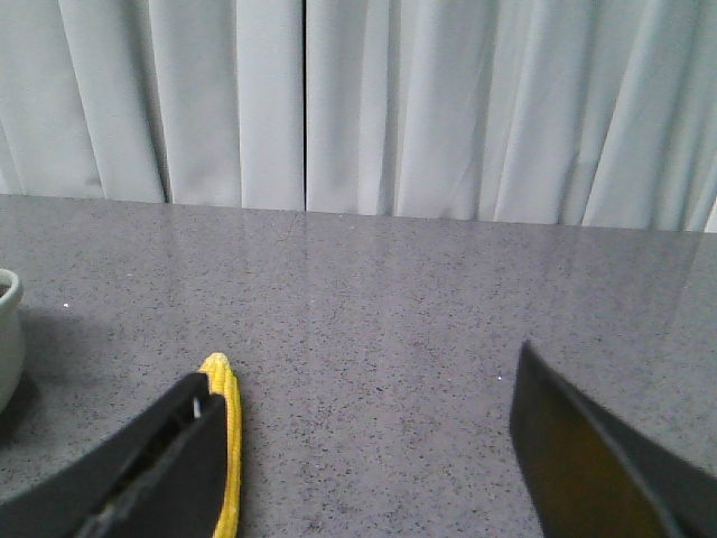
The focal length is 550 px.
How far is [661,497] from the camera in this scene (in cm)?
6.7

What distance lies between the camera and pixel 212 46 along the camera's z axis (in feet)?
2.276

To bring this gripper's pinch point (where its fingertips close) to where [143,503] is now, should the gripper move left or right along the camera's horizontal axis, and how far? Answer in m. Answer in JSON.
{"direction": "left", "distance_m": 0.033}

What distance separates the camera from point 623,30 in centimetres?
65.5

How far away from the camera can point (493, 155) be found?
29.12 inches

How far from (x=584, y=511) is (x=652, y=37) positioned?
709 mm

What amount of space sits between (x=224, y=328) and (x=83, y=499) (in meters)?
0.473

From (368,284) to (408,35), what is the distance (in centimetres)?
30.5

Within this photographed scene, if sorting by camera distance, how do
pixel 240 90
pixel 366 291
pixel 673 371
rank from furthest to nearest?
pixel 240 90
pixel 366 291
pixel 673 371

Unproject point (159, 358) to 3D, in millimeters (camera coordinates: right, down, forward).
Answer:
(-173, 90, 490)

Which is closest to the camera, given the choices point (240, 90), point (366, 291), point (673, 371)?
point (673, 371)

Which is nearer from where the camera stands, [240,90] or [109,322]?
[109,322]

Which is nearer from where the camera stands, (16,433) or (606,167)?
(16,433)

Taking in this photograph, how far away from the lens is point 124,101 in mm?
719

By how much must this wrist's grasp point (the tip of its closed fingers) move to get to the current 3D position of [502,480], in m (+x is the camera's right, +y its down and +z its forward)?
(0.100, 0.125, 0.274)

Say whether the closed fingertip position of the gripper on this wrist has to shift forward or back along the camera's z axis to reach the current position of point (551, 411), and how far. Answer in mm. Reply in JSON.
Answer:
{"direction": "back", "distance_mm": 23}

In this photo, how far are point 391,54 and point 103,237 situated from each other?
1.384ft

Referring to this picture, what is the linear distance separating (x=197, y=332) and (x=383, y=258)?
246 millimetres

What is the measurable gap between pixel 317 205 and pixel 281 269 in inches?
6.85

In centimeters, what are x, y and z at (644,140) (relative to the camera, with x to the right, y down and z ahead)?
(37.0, -14.8, 71.2)

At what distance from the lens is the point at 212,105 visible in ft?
2.391

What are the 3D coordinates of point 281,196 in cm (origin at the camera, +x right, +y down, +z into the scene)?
(-10.4, -8.4, 77.9)

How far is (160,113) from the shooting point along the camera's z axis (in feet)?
2.434

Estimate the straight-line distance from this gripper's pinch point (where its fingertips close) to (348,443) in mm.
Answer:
316

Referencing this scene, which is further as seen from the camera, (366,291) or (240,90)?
(240,90)

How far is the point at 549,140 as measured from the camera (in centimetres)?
71.8

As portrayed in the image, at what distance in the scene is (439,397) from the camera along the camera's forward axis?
46.0cm
